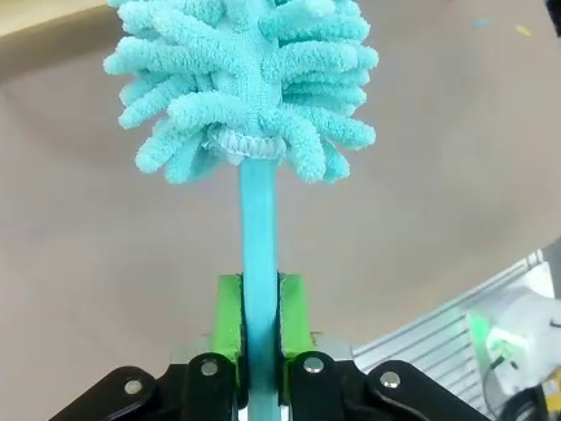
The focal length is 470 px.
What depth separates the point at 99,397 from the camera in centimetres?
9.3

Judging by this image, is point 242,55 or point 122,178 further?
point 122,178

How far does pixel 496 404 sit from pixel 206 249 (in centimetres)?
70.4

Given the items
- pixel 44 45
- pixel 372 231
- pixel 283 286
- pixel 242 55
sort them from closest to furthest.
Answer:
pixel 242 55 → pixel 283 286 → pixel 44 45 → pixel 372 231

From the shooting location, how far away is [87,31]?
0.492 m

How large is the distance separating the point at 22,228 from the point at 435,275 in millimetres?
533

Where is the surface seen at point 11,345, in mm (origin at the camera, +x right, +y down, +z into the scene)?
(-307, 160, 465)

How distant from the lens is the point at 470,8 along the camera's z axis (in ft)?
2.156

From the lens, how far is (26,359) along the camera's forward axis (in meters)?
0.471

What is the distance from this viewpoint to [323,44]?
111 mm

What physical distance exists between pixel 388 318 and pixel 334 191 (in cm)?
18.5

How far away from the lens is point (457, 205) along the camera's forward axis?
2.105 ft

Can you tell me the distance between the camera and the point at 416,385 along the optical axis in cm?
9.8

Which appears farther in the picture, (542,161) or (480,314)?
(480,314)

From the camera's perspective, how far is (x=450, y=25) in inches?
25.31

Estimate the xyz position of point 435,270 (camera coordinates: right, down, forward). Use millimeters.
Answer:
(216, 84, 629)

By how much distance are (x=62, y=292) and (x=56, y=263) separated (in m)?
0.033

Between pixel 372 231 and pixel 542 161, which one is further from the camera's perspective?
pixel 542 161

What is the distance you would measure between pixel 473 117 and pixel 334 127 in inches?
23.89

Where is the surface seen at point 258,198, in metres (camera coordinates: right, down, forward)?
(-0.006, -0.003, 0.121)

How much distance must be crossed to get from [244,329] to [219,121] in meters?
0.056

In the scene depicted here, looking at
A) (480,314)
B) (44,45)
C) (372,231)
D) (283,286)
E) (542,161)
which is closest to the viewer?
(283,286)

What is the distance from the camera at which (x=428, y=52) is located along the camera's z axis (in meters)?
0.630
